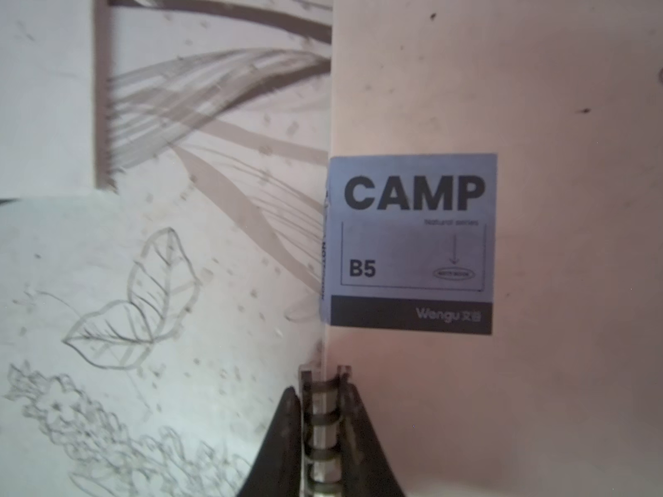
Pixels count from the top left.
Q1. A box must be placed so both the blue label at (411,242) and the CAMP notebook at (531,258) are to its right in the image. Which one should it sit just beside, the CAMP notebook at (531,258) or the blue label at (411,242)?
A1. The blue label

Q2. If a cursor that belongs on the blue label at (411,242) sat on the CAMP notebook at (531,258) instead, which way would it be off, right or left?
A2. Right

